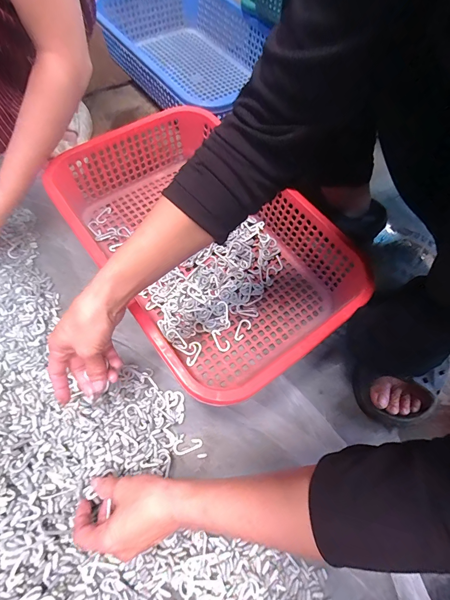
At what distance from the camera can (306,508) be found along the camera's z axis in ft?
0.742

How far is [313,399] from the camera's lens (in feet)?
1.477

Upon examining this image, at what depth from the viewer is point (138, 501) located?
29.0 centimetres

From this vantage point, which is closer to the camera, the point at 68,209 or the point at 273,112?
the point at 273,112

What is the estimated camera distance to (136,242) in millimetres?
306

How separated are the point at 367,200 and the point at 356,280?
0.180 metres

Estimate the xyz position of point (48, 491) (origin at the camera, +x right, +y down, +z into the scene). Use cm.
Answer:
(-19.0, 20.6, 34.6)

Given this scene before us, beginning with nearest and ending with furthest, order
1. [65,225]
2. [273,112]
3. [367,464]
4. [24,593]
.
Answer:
[367,464], [273,112], [24,593], [65,225]

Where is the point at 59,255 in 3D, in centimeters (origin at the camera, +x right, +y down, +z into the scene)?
(-27.6, -7.4, 53.5)

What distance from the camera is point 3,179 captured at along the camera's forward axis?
1.435ft

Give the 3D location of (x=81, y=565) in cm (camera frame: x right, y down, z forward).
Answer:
(-15.2, 28.2, 34.1)

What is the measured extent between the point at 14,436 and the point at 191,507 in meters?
0.248

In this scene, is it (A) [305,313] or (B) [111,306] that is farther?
(A) [305,313]

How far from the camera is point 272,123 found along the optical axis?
0.264 m

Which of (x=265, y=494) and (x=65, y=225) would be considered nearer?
(x=265, y=494)

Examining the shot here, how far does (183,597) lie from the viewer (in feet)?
1.144

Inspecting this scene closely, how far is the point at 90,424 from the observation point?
39.2 cm

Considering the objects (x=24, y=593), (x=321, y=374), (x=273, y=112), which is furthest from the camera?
(x=321, y=374)

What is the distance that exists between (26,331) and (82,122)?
0.418 meters

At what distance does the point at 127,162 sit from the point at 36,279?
252mm

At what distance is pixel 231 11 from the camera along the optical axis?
0.746 metres

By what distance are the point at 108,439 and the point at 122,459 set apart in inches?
1.14

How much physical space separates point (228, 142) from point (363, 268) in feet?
0.847
